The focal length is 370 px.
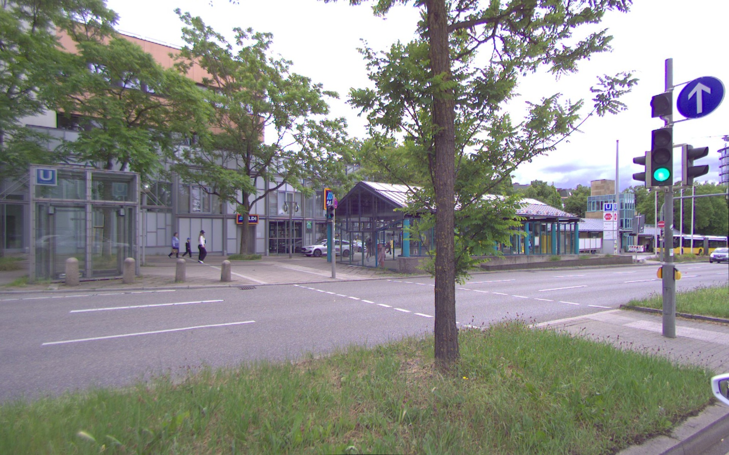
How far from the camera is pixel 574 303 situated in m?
8.93

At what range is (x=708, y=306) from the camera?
289 inches

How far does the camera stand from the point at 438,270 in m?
3.35

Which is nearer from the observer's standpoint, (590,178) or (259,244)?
(259,244)

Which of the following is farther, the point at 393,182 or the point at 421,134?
the point at 393,182

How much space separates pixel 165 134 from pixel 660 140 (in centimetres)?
1903

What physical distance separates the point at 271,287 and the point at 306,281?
2240mm

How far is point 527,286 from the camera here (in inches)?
473

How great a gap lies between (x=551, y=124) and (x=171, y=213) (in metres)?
27.8

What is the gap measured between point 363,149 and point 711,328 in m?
6.71

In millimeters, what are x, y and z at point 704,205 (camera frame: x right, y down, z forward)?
(61929, -4320, 68713)

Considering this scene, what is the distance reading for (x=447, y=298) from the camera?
9295mm

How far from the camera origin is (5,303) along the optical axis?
8.46 metres

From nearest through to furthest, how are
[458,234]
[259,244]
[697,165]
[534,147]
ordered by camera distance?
[534,147]
[458,234]
[697,165]
[259,244]

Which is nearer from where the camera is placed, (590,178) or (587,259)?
(587,259)

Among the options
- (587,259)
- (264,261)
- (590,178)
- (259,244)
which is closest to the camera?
(264,261)

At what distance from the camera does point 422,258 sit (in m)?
3.68

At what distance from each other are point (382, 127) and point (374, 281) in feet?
35.2

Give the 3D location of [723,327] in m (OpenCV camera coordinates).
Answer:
(6.04, 1.59, 6.35)

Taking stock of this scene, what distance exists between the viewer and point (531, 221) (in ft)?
81.4

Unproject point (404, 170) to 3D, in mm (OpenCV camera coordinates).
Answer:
(357, -561, 3617)

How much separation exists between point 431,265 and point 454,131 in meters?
1.36

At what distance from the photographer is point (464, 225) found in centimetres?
344
